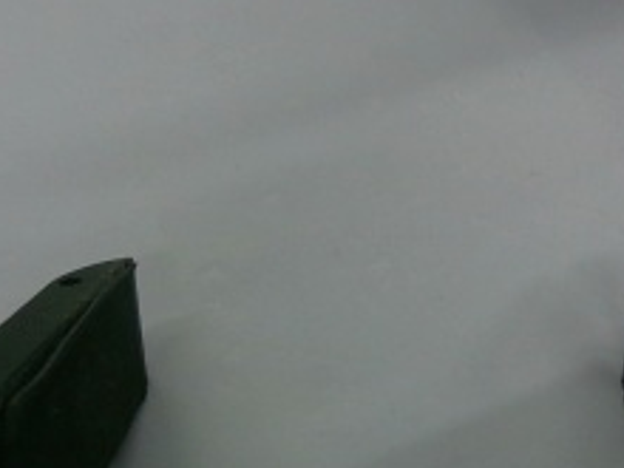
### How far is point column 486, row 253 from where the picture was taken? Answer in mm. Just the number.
113

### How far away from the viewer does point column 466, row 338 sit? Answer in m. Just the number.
0.105

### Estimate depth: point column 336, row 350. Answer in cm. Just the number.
10.4

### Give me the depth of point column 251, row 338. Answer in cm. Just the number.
10.5

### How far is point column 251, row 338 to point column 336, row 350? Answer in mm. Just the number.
15

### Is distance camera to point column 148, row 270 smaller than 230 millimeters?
Yes.

